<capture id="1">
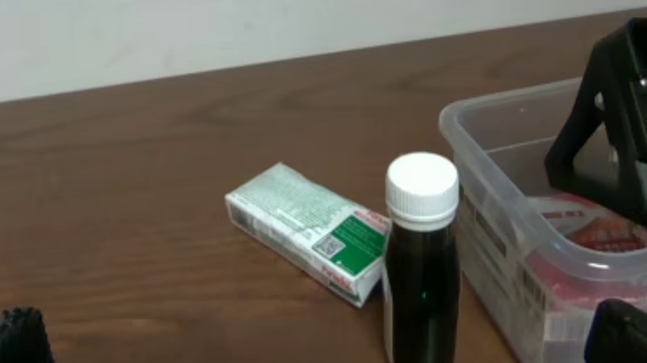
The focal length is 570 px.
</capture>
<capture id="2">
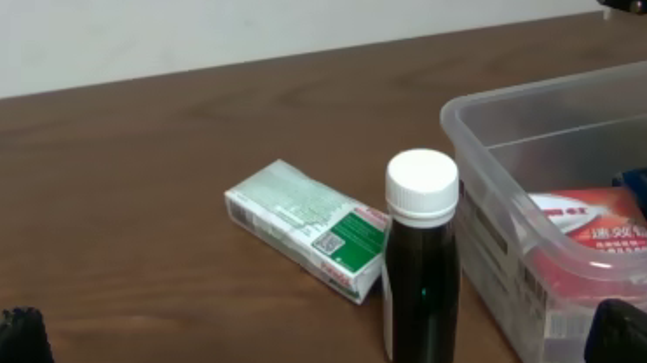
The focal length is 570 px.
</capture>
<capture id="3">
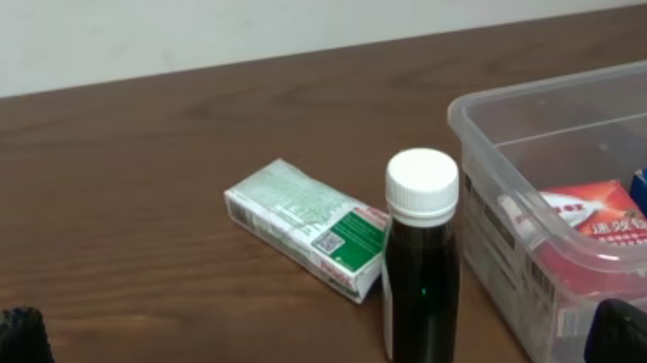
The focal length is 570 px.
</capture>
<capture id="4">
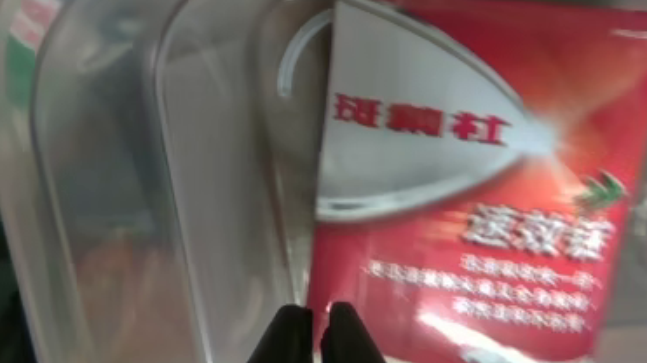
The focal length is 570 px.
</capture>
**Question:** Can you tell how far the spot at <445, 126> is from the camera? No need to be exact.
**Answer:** 116mm.

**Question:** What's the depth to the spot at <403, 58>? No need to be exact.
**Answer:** 114mm.

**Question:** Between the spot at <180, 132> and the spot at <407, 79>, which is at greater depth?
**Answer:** The spot at <180, 132>.

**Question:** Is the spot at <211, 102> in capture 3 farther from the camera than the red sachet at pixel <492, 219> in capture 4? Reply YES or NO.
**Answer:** YES.

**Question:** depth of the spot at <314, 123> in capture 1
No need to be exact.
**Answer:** 500mm.

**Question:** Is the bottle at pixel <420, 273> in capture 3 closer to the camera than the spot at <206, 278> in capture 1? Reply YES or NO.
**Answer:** YES.

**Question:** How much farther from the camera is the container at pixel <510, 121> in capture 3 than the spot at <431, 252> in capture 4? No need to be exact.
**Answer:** 197mm.

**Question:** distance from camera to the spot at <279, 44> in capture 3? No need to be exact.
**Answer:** 606mm.

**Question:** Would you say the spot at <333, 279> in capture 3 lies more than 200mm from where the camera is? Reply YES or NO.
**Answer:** YES.

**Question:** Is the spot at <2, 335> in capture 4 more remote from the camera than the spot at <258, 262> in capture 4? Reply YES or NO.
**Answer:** NO.

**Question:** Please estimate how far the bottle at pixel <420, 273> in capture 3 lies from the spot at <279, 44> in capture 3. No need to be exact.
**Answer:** 416mm.

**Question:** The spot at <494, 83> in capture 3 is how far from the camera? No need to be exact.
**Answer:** 527mm.

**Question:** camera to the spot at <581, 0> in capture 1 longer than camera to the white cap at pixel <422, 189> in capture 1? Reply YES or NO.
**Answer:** YES.

